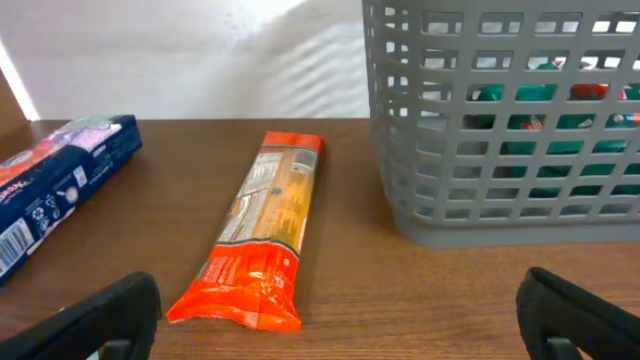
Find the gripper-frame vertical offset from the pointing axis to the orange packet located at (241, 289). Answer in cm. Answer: down: 12.7
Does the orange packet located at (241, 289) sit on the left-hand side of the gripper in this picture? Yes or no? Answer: Yes.
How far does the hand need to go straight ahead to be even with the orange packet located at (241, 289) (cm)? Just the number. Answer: 12.5
